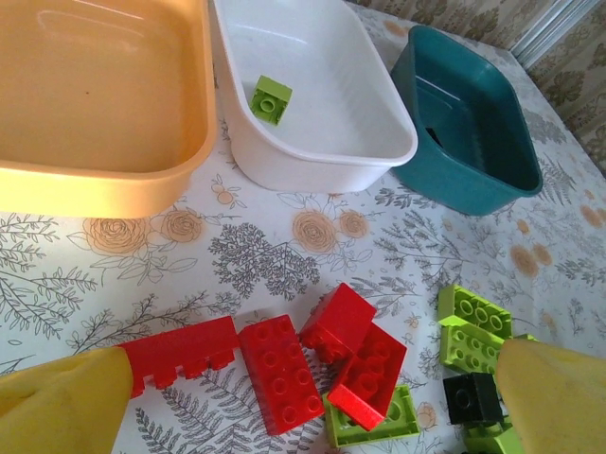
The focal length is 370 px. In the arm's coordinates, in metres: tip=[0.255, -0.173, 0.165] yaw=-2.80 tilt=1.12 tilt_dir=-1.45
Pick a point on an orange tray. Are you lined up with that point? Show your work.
Orange tray: pixel (95, 85)
Spot straight below the gripper: (202, 429)
Offset right in the image ≈ -0.123 m
Offset up in the image ≈ 0.233 m
Image right, in the arm's axes = (cos(yaw), sin(yaw)) = (cos(-2.80), sin(-2.80)) = (-0.942, -0.335)
Image up, in the arm's axes = (-sin(yaw), cos(yaw)) = (0.335, -0.942)
Move = offset right · image right + offset up · image up = -0.123 · (-0.942, -0.335) + 0.233 · (0.335, -0.942) = (0.194, -0.178) m
Goal = tip + move = (0.255, -0.173) + (0.194, -0.178) = (0.449, -0.351) m
Length of the move = √(0.194² + (-0.178)²) = 0.263 m
Lined up (within 0.02 m)? 0.263 ≥ 0.02, so no
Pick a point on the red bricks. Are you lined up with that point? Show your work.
Red bricks: pixel (292, 375)
Spot straight below the gripper: (202, 429)
Offset right in the image ≈ 0.045 m
Offset up in the image ≈ 0.029 m
Image right, in the arm's axes = (cos(yaw), sin(yaw)) = (cos(-2.80), sin(-2.80)) = (-0.942, -0.335)
Image up, in the arm's axes = (-sin(yaw), cos(yaw)) = (0.335, -0.942)
Move = offset right · image right + offset up · image up = 0.045 · (-0.942, -0.335) + 0.029 · (0.335, -0.942) = (-0.033, -0.042) m
Goal = tip + move = (0.255, -0.173) + (-0.033, -0.042) = (0.222, -0.215) m
Length of the move = √((-0.033)² + (-0.042)²) = 0.053 m
Lined up (within 0.02 m)? 0.053 ≥ 0.02, so no
